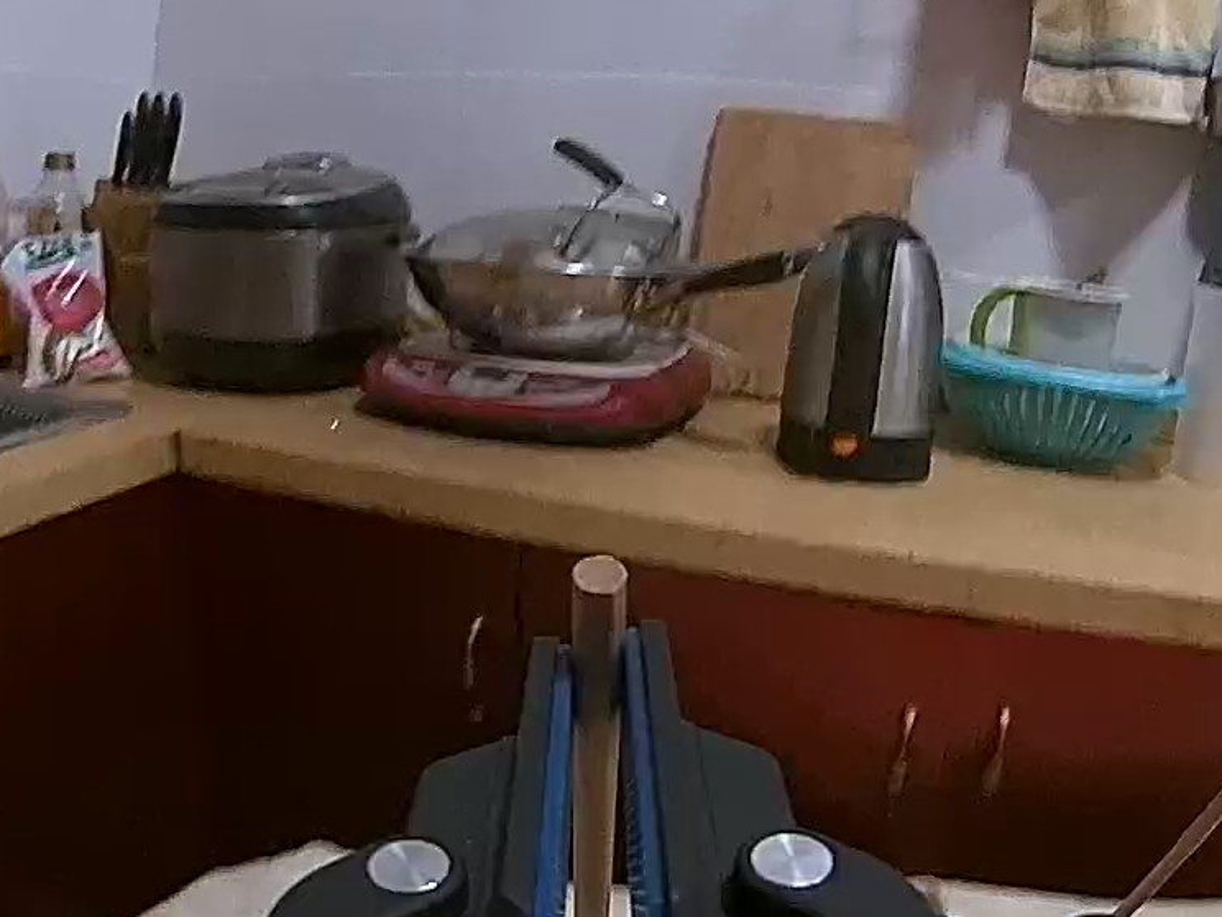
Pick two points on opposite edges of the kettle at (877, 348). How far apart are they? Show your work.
Physical size: about 13.5 cm
Endpoints: (790, 339), (939, 356)
Apparent size = sqrt((939 - 790)^2 + (356 - 339)^2) = 150 px
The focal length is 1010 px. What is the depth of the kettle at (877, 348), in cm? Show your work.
Depth = focal length * physical size / apparent size = 1010 * 13.5 / 150 = 90.9 cm
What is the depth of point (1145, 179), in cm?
109.4
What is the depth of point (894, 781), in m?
0.736
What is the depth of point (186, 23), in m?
1.488
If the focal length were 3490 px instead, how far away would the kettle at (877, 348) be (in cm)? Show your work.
Depth = focal length * physical size / apparent size = 3490 * 13.5 / 150 = 314.1 cm
